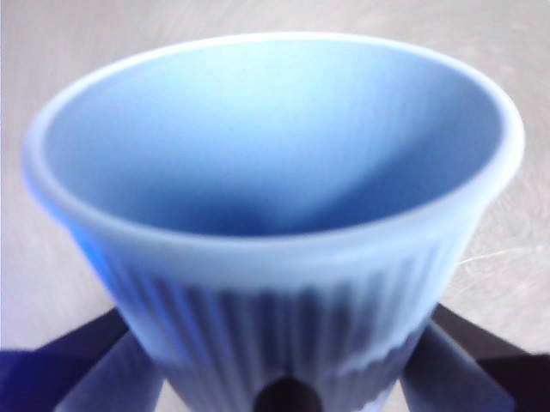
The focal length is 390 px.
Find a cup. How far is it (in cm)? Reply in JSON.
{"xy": [275, 215], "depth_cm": 12.6}
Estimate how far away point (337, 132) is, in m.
0.108
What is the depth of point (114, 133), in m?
0.088
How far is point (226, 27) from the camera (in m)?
0.253
